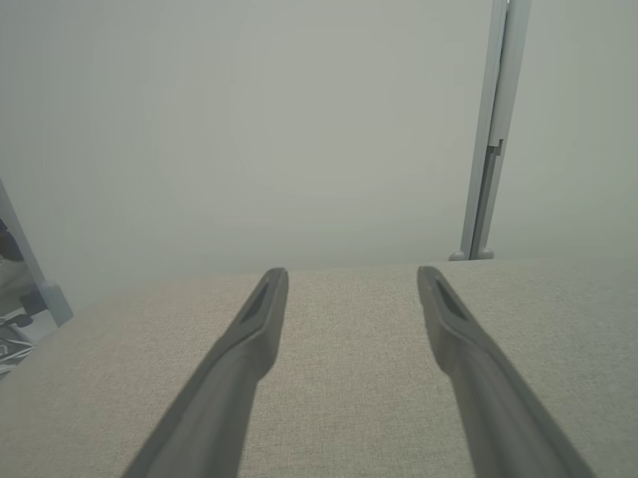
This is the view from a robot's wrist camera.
Depth comparison between the surface at (151, 373) and the surface at (397, 130): which is farther?
Answer:
I'd go with the surface at (397, 130).
How far is the surface at (168, 39) beyond the surface at (76, 402) as seen from the camera?
Answer:
327 millimeters.
Distance from camera to the surface at (548, 273): does it exceed 300 millimeters?
Answer:
yep
Straight-line distance, the surface at (548, 273) to the surface at (151, 373)?
Answer:
Estimated: 499 millimeters.
